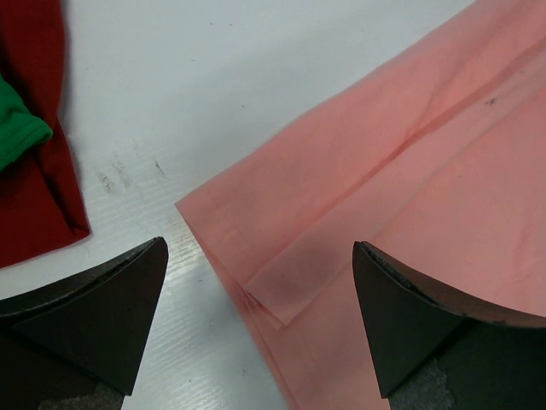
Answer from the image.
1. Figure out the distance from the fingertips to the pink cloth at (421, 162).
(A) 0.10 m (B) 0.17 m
B
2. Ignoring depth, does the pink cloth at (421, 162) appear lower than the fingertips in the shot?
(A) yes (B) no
B
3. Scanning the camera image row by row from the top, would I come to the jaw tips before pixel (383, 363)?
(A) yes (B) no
A
